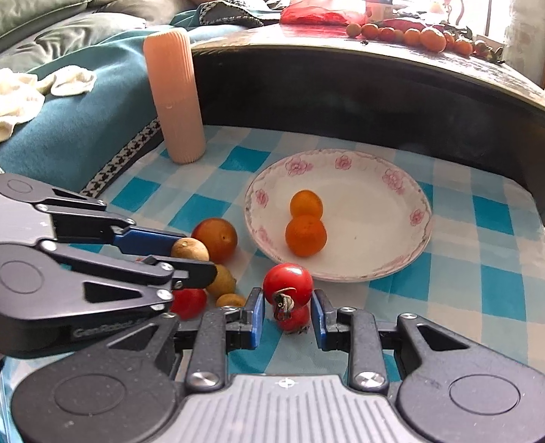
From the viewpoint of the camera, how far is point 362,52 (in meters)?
0.279

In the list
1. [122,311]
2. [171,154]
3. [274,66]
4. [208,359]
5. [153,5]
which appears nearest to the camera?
[208,359]

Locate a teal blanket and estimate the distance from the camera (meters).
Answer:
(76,118), 0.276 meters

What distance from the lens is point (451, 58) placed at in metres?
0.314

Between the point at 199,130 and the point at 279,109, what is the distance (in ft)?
0.391

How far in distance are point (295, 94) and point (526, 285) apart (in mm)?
371

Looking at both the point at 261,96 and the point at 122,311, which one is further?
the point at 261,96

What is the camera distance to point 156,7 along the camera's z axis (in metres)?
0.863

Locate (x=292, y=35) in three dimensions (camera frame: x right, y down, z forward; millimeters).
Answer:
(30, -316, 404)

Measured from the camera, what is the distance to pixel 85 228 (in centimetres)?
14.0

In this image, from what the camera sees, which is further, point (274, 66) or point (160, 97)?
point (274, 66)

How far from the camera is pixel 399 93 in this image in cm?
30.1

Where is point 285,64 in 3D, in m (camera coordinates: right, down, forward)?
(0.014, -0.208, 0.333)

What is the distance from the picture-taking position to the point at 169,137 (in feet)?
1.161

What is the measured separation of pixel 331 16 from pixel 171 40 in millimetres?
552

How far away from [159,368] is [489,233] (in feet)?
1.082

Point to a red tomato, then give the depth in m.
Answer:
(287,283), 0.135 m

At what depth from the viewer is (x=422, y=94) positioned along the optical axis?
0.287m

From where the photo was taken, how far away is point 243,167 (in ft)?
1.207
